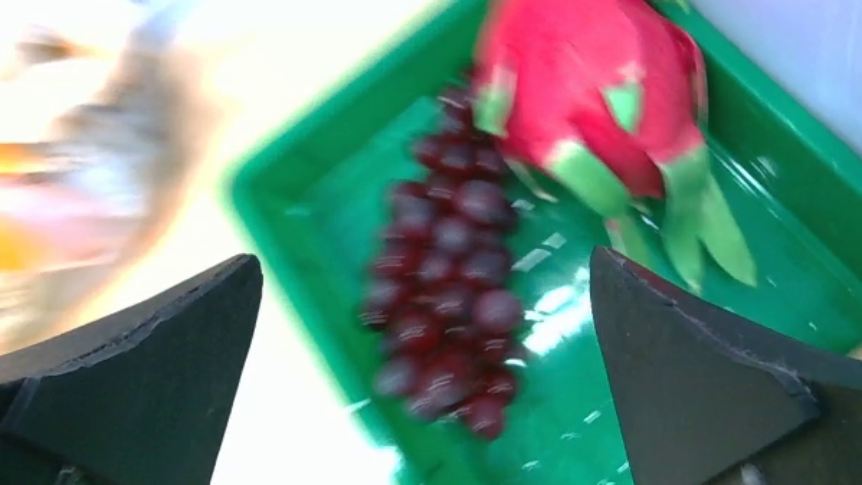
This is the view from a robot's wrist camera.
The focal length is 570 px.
- dragon fruit position in the image: 586,94
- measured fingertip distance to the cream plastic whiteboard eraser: Not in frame
